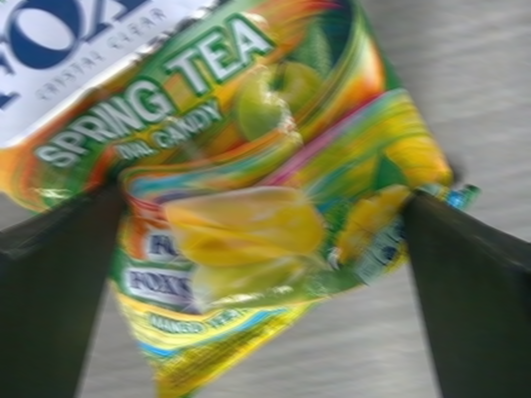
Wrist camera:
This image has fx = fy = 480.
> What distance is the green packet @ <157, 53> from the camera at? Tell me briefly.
About 11.1 centimetres from the camera.
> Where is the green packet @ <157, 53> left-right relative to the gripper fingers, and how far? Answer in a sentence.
My estimate is 2.3 centimetres left.
